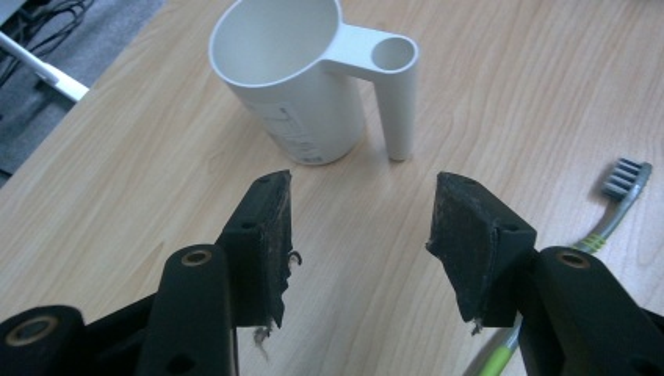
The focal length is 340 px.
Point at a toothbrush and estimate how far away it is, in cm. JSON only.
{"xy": [624, 185], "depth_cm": 19.3}
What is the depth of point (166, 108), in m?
0.310
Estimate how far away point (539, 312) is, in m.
0.069
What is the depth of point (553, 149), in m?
0.218
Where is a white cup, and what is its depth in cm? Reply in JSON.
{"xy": [288, 55], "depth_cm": 23.2}
